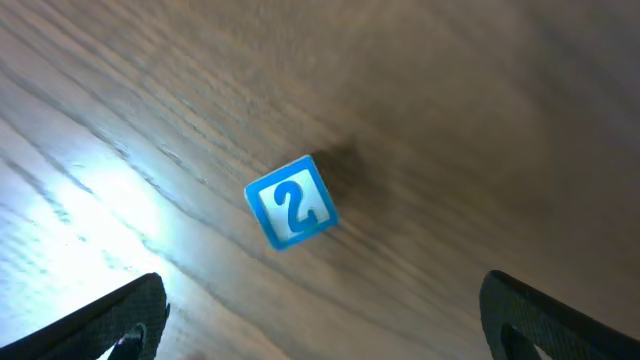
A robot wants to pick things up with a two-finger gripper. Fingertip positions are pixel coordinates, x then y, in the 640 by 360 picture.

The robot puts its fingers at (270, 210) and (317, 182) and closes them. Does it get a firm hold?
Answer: No

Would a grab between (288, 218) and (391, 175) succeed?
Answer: No

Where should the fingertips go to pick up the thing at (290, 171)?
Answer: [[244, 221], [344, 171]]

